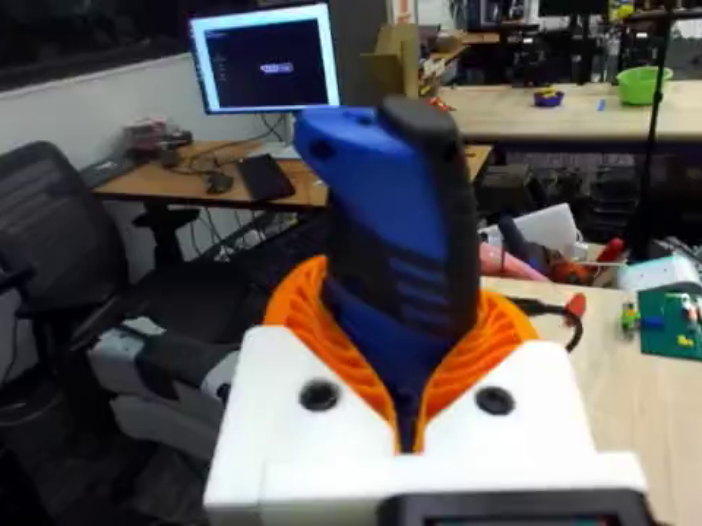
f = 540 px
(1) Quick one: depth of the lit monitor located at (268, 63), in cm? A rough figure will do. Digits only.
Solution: 197
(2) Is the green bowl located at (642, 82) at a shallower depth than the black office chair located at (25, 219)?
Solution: no
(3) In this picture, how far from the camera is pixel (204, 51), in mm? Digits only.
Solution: 2066
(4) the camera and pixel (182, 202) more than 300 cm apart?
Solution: no
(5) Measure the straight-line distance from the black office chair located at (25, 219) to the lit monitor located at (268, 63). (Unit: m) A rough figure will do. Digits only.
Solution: 0.95
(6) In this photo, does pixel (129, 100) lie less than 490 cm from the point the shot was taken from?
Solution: yes
